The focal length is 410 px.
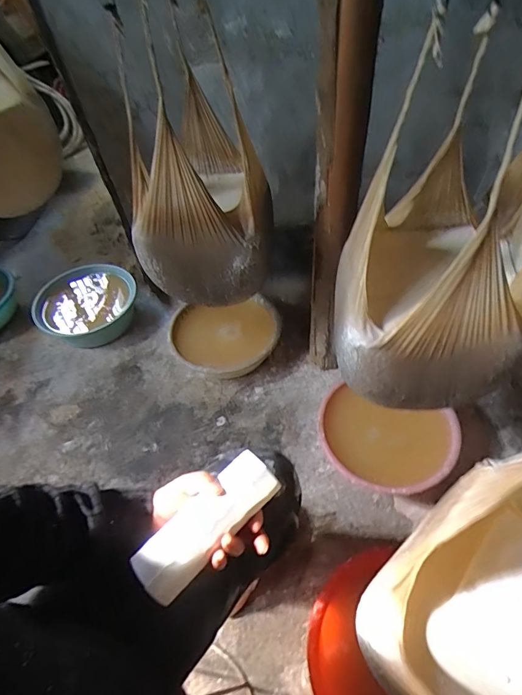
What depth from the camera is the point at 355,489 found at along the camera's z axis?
1091mm

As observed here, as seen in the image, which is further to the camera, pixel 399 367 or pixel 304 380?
pixel 304 380

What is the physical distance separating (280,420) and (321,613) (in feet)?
1.765

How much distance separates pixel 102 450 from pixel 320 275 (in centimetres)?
84.1

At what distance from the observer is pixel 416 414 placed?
1058mm

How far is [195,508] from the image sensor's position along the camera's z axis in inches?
18.68

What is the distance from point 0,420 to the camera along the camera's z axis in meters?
1.390

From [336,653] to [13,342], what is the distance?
1.495 metres

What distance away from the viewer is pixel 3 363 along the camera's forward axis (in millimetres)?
1626

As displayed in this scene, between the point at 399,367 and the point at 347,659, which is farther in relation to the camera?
the point at 347,659

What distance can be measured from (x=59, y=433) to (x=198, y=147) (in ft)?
3.198

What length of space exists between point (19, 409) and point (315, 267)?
1.096 meters

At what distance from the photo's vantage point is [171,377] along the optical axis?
1.387m

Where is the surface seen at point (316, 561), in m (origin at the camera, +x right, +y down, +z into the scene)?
(0.139, 0.532, 0.997)

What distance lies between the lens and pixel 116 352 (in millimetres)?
1503

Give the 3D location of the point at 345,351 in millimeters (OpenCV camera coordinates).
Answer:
(142, 7, 678)

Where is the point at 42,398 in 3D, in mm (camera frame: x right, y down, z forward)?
(-740, 173, 1410)

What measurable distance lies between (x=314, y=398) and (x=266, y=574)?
52.5 cm

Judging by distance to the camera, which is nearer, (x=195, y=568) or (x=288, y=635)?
(x=195, y=568)

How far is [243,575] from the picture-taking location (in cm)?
54.4

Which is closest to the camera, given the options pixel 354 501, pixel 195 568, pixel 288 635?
pixel 195 568

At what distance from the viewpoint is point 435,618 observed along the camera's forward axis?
40.3 centimetres

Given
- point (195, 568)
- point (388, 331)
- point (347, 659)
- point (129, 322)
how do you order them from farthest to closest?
point (129, 322) → point (347, 659) → point (388, 331) → point (195, 568)
